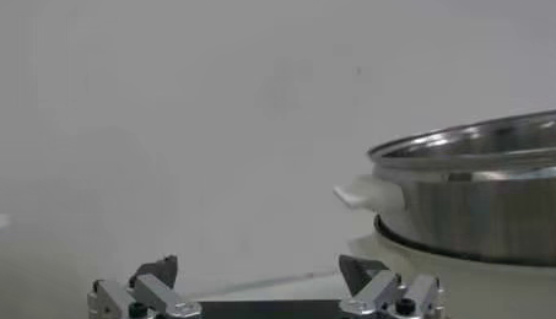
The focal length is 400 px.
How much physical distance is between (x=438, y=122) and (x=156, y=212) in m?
0.49

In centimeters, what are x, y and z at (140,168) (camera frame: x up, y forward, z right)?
(-1.6, 66.1, -23.3)

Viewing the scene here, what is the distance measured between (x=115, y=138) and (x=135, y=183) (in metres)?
0.08

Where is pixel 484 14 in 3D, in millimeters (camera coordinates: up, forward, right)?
(226, 663, 319)

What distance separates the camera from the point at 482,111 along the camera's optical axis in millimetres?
676

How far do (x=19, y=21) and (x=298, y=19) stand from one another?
0.46 m

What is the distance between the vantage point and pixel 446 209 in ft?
1.00

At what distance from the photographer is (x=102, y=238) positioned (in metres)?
0.67

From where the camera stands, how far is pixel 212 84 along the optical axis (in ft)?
2.15

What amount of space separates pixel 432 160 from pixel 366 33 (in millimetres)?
400

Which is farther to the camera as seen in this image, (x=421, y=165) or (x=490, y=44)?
(x=490, y=44)

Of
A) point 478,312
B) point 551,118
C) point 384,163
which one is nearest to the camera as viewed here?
point 478,312

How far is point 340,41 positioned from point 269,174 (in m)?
0.24

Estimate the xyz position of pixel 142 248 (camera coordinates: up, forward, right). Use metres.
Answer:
(-0.154, 0.673, -0.234)

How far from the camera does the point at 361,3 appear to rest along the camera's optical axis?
2.144 feet

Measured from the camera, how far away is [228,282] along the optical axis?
26.94 inches

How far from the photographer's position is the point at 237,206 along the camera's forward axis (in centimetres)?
67.4

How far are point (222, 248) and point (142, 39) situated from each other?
37.1 cm

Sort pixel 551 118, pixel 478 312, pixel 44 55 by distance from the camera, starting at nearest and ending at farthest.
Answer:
pixel 478 312 → pixel 551 118 → pixel 44 55

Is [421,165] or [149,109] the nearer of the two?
[421,165]

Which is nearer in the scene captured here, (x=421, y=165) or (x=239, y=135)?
(x=421, y=165)

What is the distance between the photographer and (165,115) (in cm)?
65.6

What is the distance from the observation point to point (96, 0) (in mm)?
636
